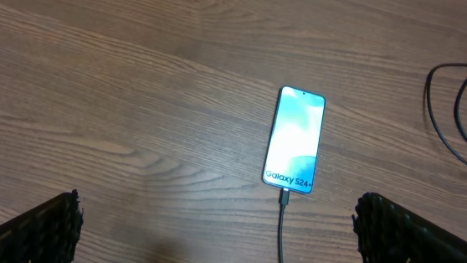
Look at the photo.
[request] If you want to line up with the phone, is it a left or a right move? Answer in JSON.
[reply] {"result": "right"}
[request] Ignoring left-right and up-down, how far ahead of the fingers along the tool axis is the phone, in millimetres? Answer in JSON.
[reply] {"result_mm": 294}
